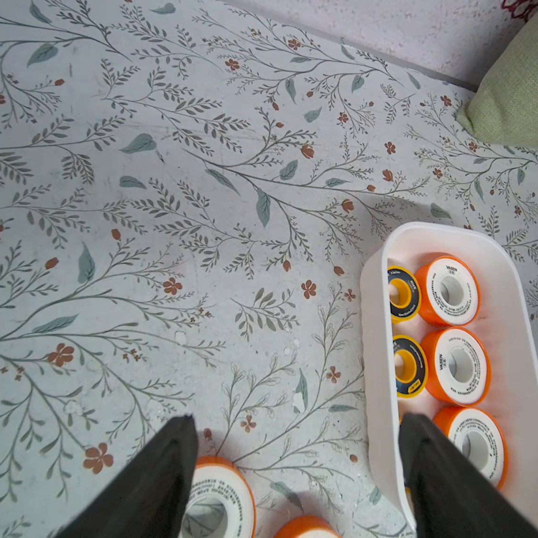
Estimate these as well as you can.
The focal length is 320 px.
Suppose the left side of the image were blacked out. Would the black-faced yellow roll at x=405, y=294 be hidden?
No.
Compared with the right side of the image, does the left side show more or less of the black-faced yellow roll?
Less.
